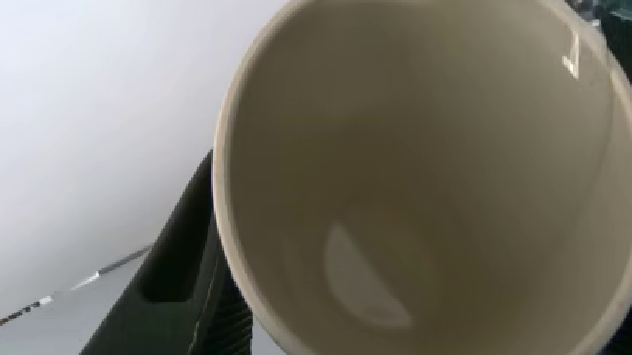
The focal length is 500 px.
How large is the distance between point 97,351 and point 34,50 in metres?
0.23

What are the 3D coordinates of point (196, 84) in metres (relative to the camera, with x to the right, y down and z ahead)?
(-0.072, -0.057, 0.316)

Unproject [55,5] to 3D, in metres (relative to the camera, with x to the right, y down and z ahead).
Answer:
(-0.121, -0.081, 0.246)

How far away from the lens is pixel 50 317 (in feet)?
1.26

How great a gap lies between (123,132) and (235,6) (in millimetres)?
104

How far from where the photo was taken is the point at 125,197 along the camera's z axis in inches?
14.27

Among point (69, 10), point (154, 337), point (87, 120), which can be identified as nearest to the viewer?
point (154, 337)

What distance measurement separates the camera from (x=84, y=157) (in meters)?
0.32

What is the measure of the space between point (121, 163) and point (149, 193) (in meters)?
0.04

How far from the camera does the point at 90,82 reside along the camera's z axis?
0.930 feet

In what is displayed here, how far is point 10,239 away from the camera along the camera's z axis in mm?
338

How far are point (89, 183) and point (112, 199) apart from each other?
0.02 m

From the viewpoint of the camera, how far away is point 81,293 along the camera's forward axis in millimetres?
394

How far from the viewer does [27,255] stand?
35.6 centimetres

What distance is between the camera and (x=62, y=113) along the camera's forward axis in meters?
0.29

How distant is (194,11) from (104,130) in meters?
0.09

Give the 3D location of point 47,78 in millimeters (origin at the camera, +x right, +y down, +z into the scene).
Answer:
(-137, -51, 271)

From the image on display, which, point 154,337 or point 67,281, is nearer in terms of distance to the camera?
point 154,337

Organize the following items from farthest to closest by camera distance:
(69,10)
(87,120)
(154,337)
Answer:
(87,120)
(69,10)
(154,337)

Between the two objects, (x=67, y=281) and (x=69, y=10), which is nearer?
(x=69, y=10)

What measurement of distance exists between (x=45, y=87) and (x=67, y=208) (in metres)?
0.10

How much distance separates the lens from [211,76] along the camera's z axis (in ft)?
1.04

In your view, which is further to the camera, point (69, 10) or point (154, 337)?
point (69, 10)
